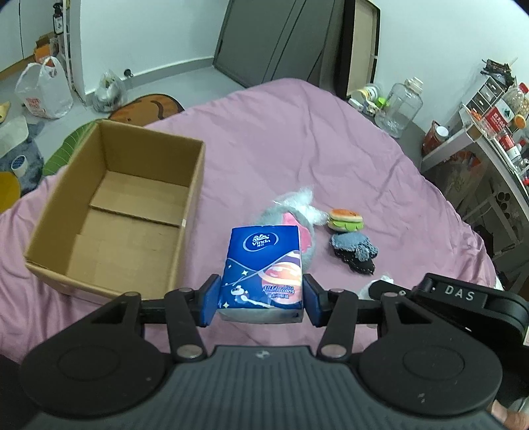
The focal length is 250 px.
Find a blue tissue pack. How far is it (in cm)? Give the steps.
Location: (261, 278)
Edges: (223, 274), (302, 274)
Apparent size = 302 - 223 = 79 px
Actual size ≈ 4.6 cm
Distance = focal length · actual size / apparent size = 250 · 4.6 / 79 = 14.6 cm
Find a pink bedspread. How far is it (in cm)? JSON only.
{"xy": [276, 138], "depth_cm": 44.9}
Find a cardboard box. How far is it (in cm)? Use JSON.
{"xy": [111, 233], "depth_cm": 26.9}
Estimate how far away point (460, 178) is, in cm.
71.2
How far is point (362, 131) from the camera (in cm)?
55.3
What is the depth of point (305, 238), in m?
0.278
